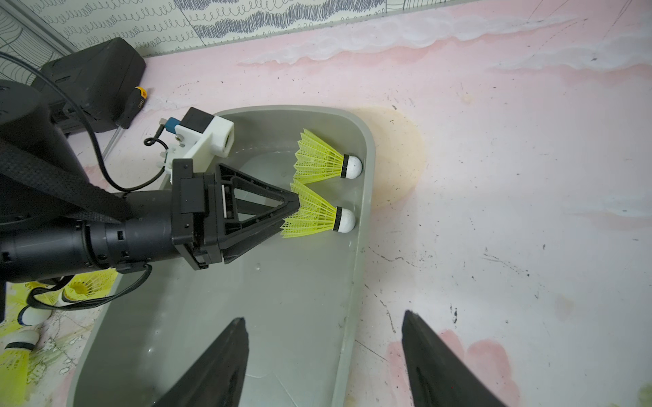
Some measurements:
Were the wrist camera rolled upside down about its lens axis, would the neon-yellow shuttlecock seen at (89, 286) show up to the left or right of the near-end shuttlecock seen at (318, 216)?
right
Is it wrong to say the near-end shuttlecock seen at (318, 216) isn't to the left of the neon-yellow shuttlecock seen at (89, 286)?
no
